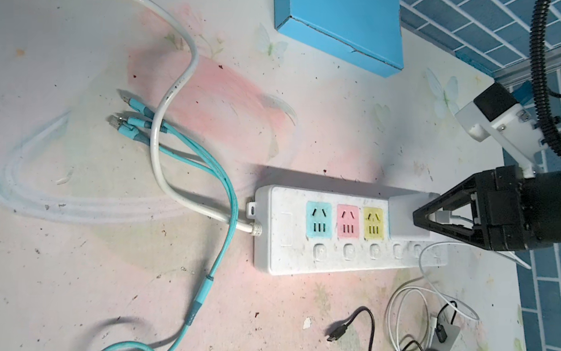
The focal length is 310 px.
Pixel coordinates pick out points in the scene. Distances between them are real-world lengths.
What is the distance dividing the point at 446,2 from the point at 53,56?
0.543 meters

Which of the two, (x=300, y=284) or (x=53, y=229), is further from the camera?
(x=300, y=284)

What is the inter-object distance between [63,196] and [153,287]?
0.093m

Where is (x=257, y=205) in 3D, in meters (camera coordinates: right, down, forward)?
(-0.023, 0.028, 0.296)

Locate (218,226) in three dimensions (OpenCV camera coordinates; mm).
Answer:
(-58, 44, 282)

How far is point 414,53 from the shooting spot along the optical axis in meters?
0.516

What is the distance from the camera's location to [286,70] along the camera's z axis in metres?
0.353

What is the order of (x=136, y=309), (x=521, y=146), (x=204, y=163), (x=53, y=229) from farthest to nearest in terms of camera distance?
(x=521, y=146)
(x=204, y=163)
(x=136, y=309)
(x=53, y=229)

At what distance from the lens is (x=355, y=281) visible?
37.1 cm

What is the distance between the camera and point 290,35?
0.359 m

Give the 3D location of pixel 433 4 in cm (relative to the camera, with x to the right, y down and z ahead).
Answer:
(24.2, -25.5, 50.7)

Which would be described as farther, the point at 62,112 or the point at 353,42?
the point at 353,42

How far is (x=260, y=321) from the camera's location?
292mm

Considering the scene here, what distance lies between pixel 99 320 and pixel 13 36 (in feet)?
0.659

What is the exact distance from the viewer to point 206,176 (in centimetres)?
28.0

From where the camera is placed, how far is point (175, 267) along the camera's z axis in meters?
0.254

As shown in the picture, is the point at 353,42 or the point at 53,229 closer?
the point at 53,229

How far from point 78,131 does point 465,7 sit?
582 millimetres

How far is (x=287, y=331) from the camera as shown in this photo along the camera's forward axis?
0.308 m

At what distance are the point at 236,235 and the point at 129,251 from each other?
0.093 m

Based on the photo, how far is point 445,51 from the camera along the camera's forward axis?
58.2cm

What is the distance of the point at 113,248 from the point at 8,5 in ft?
0.590

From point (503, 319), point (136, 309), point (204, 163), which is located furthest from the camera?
point (503, 319)
